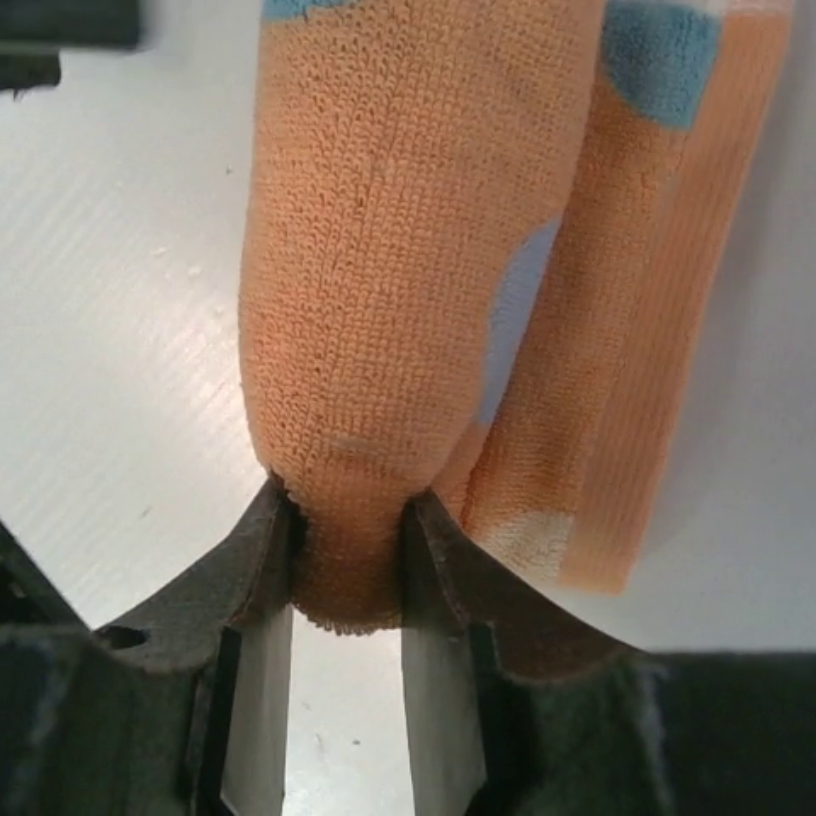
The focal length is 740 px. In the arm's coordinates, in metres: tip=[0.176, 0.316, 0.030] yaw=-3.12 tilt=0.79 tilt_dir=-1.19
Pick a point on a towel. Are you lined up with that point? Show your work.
Towel: at (505, 143)
Going straight down, the gripper lands at: (351, 491)
Gap right in the image ≈ 0.031 m
Gap up in the image ≈ 0.062 m
Image right, in the arm's axes = (cos(yaw), sin(yaw)) = (cos(-3.12), sin(-3.12)) = (-1.000, -0.022)
Image up, in the arm's axes = (-sin(yaw), cos(yaw)) = (0.022, -1.000)
Move = gap right × image right + gap up × image up = 0.031 × (-1.000, -0.022) + 0.062 × (0.022, -1.000) = (-0.030, -0.063) m
New position = tip + move = (0.176, 0.316) + (-0.030, -0.063) = (0.146, 0.253) m
Distance to move = √((-0.030)² + (-0.063)²) = 0.070 m
Lined up (within 0.02 m)? 0.070 ≥ 0.02, so no
